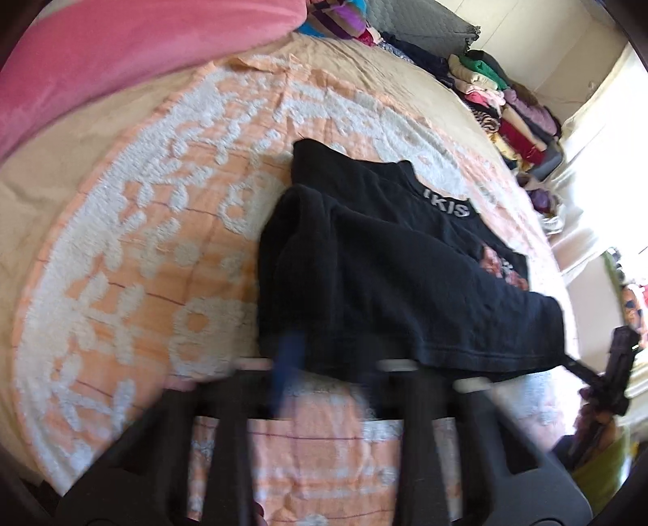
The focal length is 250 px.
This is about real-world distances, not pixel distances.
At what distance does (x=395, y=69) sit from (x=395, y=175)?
0.917m

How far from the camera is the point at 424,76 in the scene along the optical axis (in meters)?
1.025

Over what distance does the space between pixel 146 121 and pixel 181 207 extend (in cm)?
15.1

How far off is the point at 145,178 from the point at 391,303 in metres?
0.224

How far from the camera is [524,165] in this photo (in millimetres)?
1311

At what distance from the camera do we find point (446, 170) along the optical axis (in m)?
0.398

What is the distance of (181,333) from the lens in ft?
0.439

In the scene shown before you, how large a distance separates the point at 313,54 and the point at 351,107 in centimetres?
34.3

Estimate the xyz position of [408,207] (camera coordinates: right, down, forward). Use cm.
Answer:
(8.2, -5.0, 23.0)

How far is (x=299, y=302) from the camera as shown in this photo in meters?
0.130

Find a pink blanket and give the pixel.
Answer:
[122, 53]

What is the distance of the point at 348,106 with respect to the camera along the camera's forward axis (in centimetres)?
37.6

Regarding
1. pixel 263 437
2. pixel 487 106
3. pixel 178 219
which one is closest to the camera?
pixel 263 437

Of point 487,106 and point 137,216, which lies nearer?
point 137,216

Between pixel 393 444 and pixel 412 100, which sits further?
pixel 412 100

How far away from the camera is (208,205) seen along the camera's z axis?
184mm

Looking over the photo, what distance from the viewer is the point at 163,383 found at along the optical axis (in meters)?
0.112

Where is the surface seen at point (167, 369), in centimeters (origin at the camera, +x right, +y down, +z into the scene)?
(-9.4, 6.7, 11.8)
